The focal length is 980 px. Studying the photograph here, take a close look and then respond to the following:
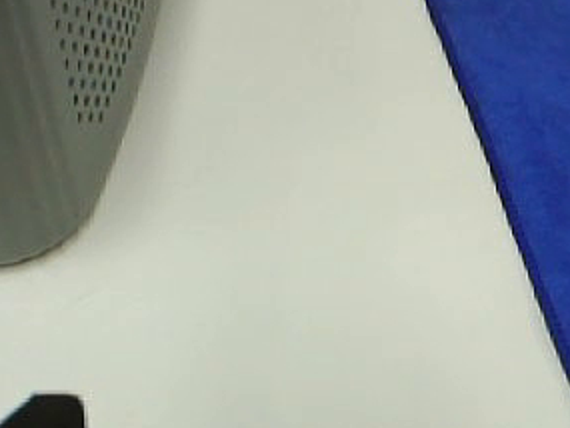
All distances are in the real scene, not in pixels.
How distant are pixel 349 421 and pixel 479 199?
5.35 inches

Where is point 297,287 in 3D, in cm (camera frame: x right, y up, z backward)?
(0.6, -3.3, -44.7)

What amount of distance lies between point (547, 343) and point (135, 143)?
0.227 meters

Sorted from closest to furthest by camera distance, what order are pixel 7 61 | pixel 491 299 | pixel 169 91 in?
1. pixel 7 61
2. pixel 491 299
3. pixel 169 91

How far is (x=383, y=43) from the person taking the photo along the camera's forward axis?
1.812 ft

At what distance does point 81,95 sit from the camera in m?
0.437

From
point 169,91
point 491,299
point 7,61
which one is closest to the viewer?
point 7,61

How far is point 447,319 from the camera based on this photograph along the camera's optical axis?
1.425 ft

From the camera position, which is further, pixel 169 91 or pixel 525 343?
pixel 169 91

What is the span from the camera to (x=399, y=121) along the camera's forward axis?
0.512 metres

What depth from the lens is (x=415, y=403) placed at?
16.07 inches

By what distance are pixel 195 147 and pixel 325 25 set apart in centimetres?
11.7

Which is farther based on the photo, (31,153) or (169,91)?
(169,91)

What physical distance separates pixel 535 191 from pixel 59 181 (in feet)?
0.738

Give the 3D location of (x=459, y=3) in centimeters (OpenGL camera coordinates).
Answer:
(10.1, 12.3, -57.0)

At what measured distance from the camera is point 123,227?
47.3 centimetres

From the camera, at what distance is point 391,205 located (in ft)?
1.561

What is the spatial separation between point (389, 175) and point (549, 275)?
0.093 metres

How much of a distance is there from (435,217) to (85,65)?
0.578 ft

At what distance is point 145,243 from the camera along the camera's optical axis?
46.7 centimetres

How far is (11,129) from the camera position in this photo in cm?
39.6

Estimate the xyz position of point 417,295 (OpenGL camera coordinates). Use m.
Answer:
(0.060, -0.037, -0.443)

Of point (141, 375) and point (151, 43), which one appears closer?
point (141, 375)
